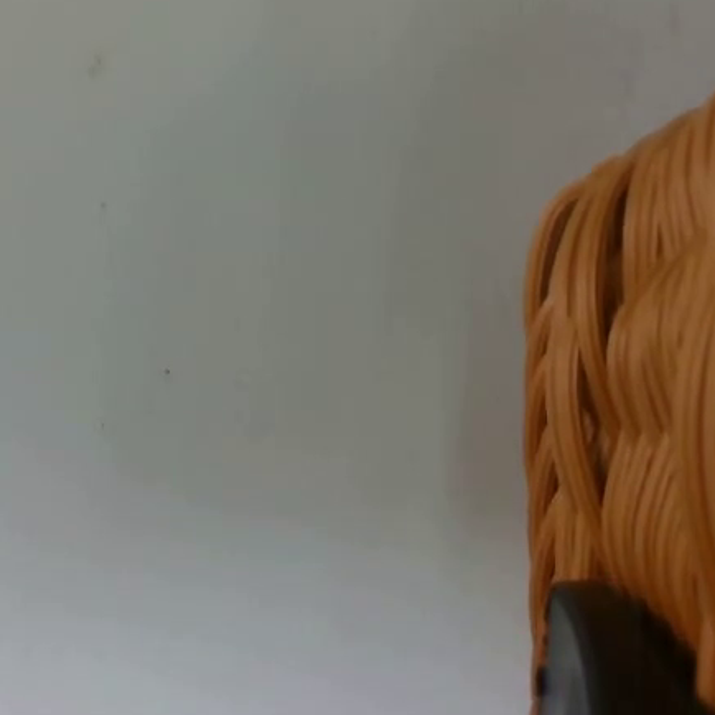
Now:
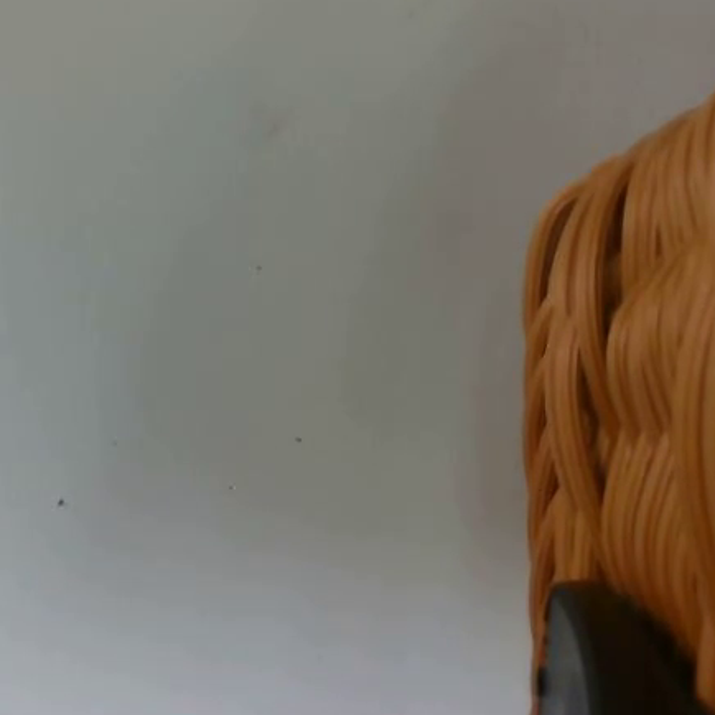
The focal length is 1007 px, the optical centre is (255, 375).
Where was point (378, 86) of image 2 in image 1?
[204, 21]
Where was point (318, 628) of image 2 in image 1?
[217, 553]
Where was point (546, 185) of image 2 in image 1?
[391, 100]
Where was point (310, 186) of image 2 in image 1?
[149, 126]
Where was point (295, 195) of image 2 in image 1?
[135, 136]
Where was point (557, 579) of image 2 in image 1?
on the gripper
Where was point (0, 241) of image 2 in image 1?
out of view
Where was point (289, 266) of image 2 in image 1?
[138, 205]
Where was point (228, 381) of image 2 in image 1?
[91, 323]
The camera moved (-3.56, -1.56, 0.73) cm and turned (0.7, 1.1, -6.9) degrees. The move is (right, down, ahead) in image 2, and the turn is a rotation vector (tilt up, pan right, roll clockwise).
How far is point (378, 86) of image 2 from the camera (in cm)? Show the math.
Match in image 1: (204, 21)
Lens distortion: small
Corrected for the turn = (204, 21) rotated by (-0.7, -1.1, 6.9) degrees = (227, 30)
Shift in x = 227 - 378 = -151 px
Pixels from centre = 227 - 255 = -28 px
Depth = (focal length × move right - pixels from centre × move ahead) / shift = (1007 × (-3.56) - (-28) × 0.73) / (-151) = (-3584.92 - (-20.44)) / (-151) = -3564.48 / (-151) = 23.6 cm
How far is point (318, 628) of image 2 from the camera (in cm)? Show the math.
Match in image 1: (217, 553)
Lens distortion: small
Corrected for the turn = (217, 553) rotated by (-0.7, -1.1, 6.9) degrees = (176, 559)
Shift in x = 176 - 318 = -142 px
Pixels from centre = 176 - 255 = -79 px
Depth = (focal length × move right - pixels from centre × move ahead) / shift = (1007 × (-3.56) - (-79) × 0.73) / (-142) = (-3584.92 - (-57.67)) / (-142) = -3527.25 / (-142) = 24.8 cm
